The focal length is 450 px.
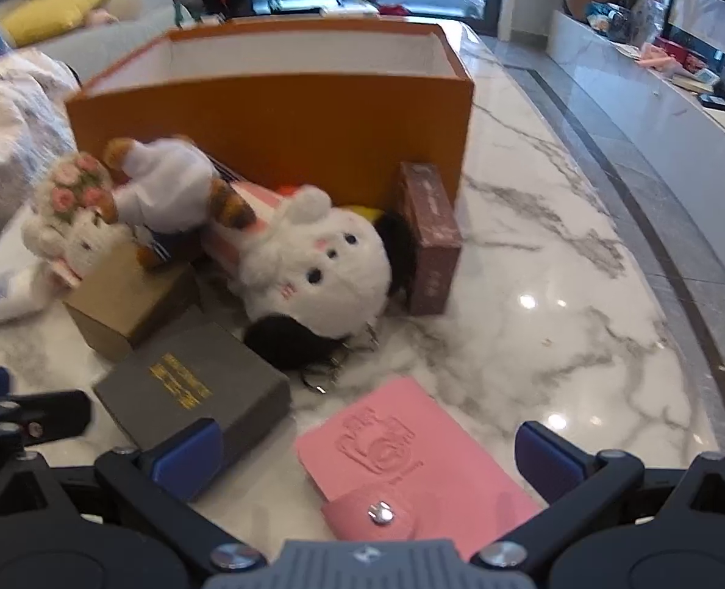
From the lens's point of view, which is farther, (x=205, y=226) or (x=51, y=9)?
(x=51, y=9)

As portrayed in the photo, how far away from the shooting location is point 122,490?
0.07 meters

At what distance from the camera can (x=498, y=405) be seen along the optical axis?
0.24 m

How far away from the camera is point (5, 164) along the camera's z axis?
0.62 meters

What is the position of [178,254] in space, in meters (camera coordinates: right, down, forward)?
(-0.104, -0.023, 0.244)

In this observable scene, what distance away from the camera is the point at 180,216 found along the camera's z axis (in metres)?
0.21

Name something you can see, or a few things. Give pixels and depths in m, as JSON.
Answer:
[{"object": "dark grey box", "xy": [194, 386], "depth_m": 0.201}, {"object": "pink card wallet", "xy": [407, 454], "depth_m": 0.195}]

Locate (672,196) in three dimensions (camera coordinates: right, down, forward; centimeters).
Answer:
(100.0, -33.2, 120.9)

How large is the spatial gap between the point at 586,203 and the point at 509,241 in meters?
0.12

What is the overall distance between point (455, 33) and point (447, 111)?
738 mm

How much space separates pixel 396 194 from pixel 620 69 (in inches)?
70.23

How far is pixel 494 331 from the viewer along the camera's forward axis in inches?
10.76

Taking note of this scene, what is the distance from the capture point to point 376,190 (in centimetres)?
32.2

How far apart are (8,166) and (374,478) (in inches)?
33.89

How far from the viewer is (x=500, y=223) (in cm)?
35.3

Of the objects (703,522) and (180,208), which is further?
(180,208)

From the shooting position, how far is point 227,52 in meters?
0.43

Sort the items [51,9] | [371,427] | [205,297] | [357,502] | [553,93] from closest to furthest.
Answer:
[357,502] → [371,427] → [205,297] → [51,9] → [553,93]
